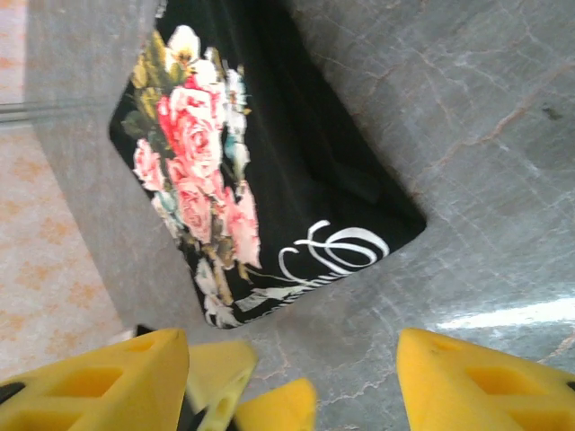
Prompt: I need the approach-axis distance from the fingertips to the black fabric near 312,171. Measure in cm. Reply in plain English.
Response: Only counting the approach direction, the black fabric near 312,171 is forward of the fingertip plane by 8.6 centimetres.

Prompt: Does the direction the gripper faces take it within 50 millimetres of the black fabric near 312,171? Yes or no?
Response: yes

